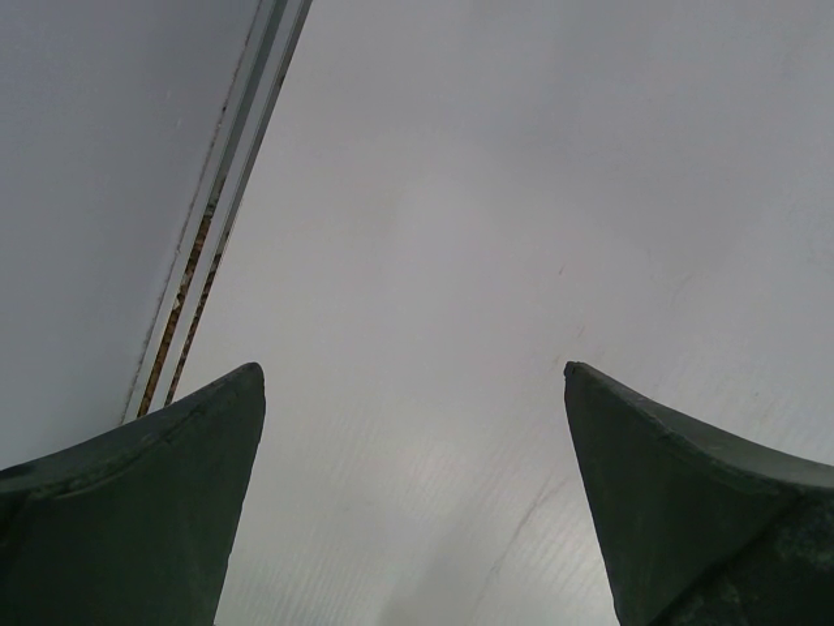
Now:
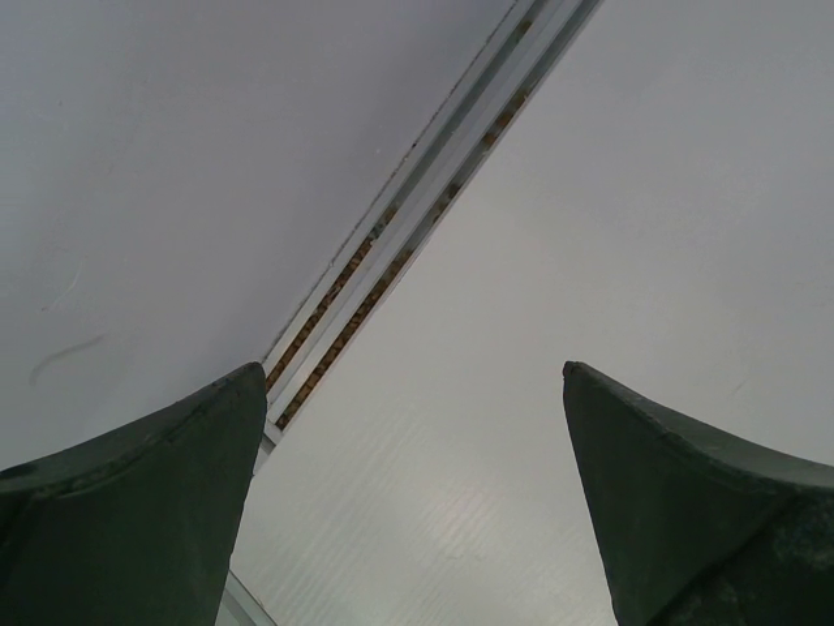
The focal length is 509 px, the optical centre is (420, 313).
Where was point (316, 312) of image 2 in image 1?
[176, 304]
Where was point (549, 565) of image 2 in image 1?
[430, 491]
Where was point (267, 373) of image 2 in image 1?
[146, 377]
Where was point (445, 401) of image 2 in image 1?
[298, 359]
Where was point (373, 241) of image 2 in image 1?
[211, 218]
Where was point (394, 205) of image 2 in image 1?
[221, 176]
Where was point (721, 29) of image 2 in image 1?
out of view
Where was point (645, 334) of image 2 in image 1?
[464, 244]
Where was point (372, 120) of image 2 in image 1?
[153, 91]
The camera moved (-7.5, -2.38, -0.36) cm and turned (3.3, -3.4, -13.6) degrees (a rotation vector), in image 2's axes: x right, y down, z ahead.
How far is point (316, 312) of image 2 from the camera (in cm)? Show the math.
In image 1: (176, 304)
Lens distortion: small
Without the rotation = (176, 304) rotated by (-3.3, 3.4, 13.6) degrees = (218, 281)
Shift in x = 218 - 316 = -98 px
Pixels from centre = 218 - 420 = -202 px
Depth = (focal length * move right - pixels from centre * move ahead) / shift = (509 * (-7.5) - (-202) * (-0.36)) / (-98) = (-3817.5 - 72.72) / (-98) = -3890.22 / (-98) = 39.7 cm
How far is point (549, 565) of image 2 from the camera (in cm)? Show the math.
In image 1: (430, 491)
Lens distortion: small
Without the rotation = (430, 491) rotated by (-3.3, 3.4, 13.6) degrees = (414, 525)
Shift in x = 414 - 549 = -135 px
Pixels from centre = 414 - 420 = -6 px
Depth = (focal length * move right - pixels from centre * move ahead) / shift = (509 * (-7.5) - (-6) * (-0.36)) / (-135) = (-3817.5 - 2.16) / (-135) = -3819.66 / (-135) = 28.3 cm
